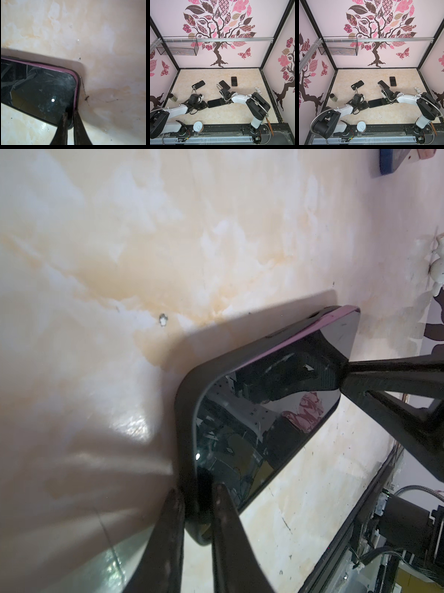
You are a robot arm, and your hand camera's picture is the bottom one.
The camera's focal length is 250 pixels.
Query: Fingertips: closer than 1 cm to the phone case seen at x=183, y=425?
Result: no
